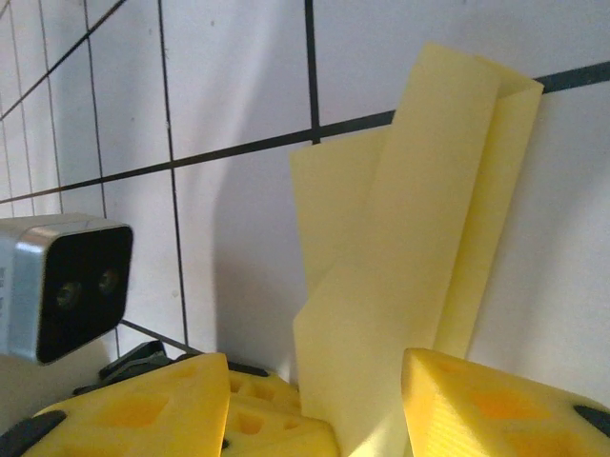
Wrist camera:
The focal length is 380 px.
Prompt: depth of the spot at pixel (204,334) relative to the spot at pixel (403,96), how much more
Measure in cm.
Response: 9.2 cm.

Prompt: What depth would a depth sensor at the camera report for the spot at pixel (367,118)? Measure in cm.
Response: 11.6 cm.

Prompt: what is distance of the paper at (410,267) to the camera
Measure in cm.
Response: 10.2 cm.

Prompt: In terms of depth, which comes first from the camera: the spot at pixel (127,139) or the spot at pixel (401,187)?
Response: The spot at pixel (401,187).

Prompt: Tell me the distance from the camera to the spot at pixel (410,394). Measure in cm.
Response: 8.6 cm.

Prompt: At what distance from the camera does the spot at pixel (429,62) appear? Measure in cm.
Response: 9.4 cm.

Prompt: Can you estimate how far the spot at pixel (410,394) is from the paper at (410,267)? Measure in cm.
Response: 3.3 cm.

